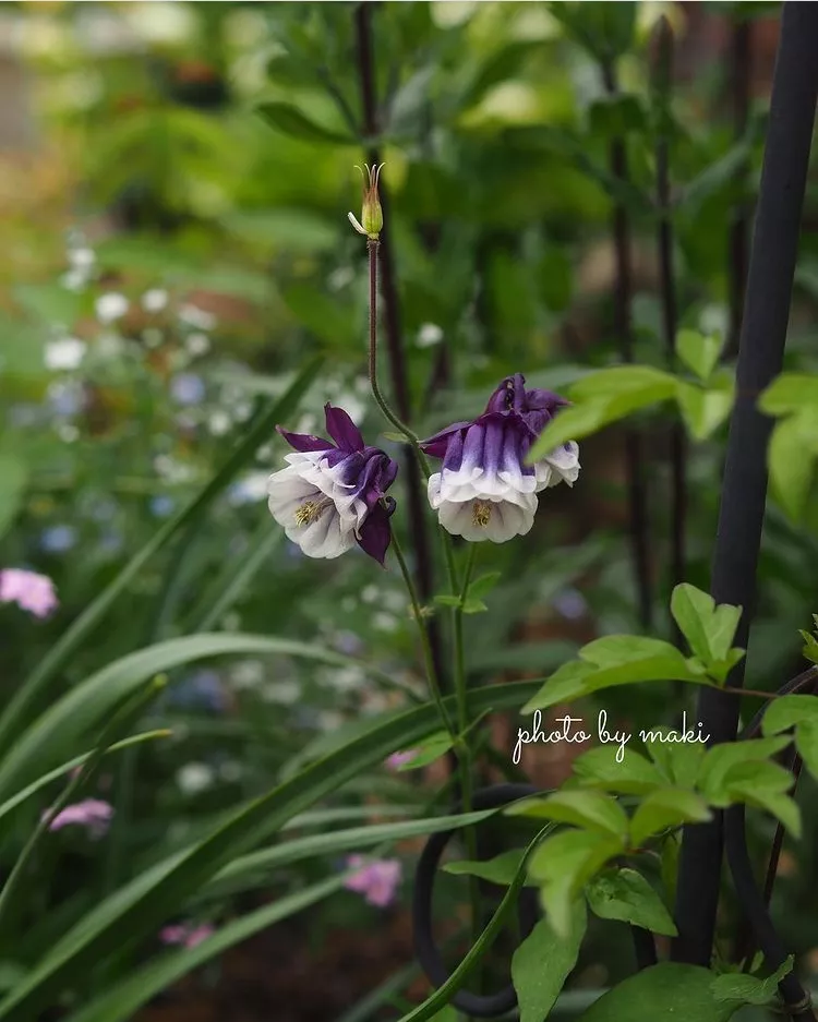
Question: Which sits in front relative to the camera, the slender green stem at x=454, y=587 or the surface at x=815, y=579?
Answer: the slender green stem at x=454, y=587

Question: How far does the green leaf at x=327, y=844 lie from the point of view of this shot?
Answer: 69.6 centimetres

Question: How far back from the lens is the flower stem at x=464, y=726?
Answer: 66.2 centimetres

